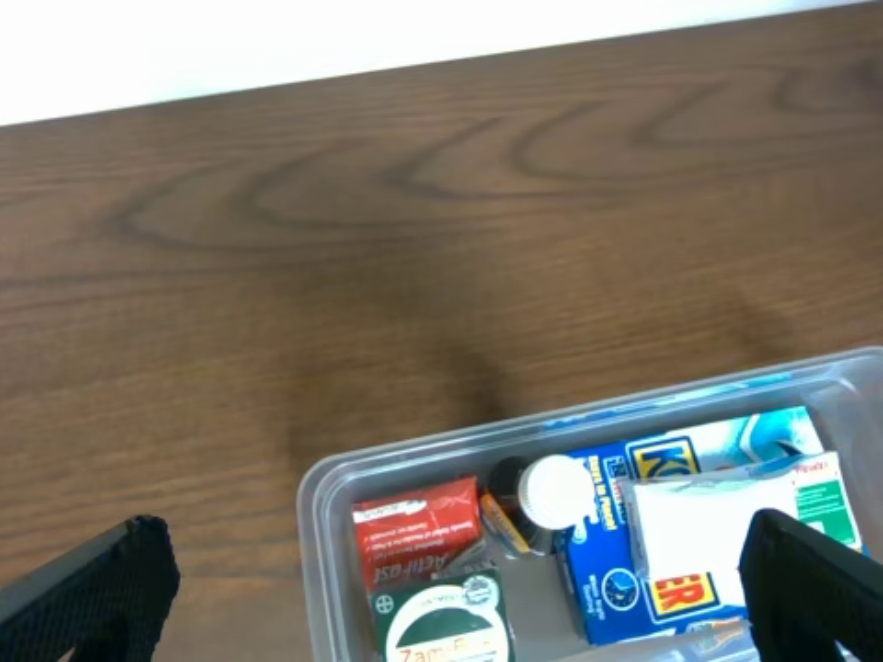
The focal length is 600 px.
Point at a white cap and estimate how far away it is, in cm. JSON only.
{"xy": [556, 486], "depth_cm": 25.3}
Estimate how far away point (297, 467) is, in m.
0.36
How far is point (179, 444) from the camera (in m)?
0.36
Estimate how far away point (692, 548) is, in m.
0.30
